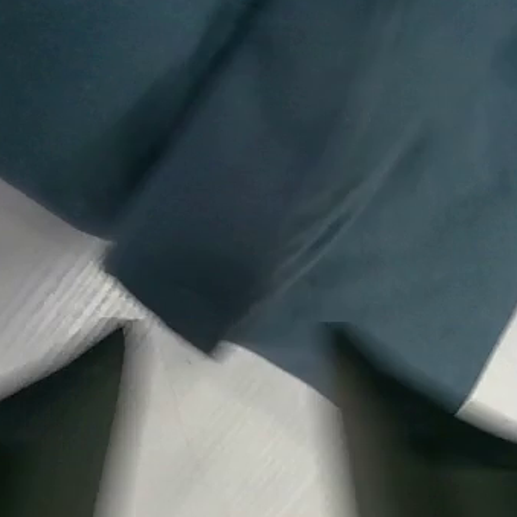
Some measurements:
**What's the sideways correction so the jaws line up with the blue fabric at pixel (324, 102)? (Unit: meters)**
right by 0.026m

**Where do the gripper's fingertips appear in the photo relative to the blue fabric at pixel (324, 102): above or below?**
below

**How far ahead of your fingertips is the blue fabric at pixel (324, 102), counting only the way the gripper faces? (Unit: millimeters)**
about 62mm

